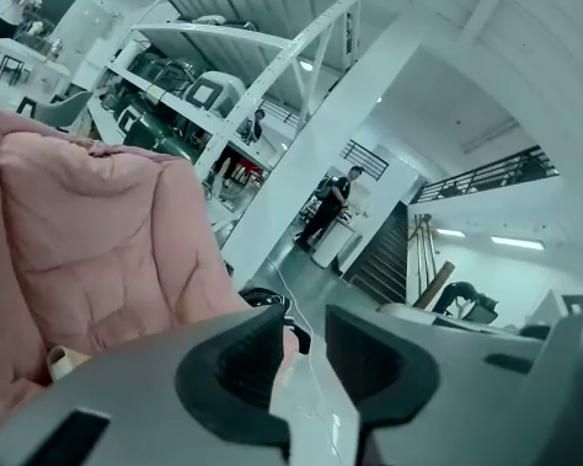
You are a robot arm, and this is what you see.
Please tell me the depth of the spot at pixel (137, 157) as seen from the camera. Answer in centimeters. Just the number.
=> 35.0
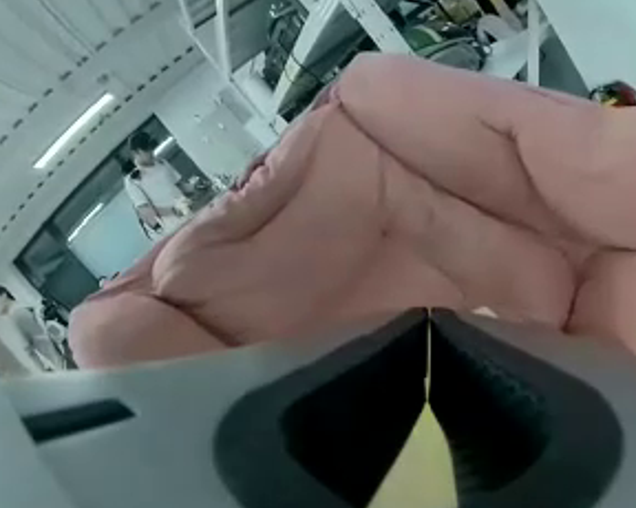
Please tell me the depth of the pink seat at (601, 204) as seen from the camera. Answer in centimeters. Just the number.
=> 30.3
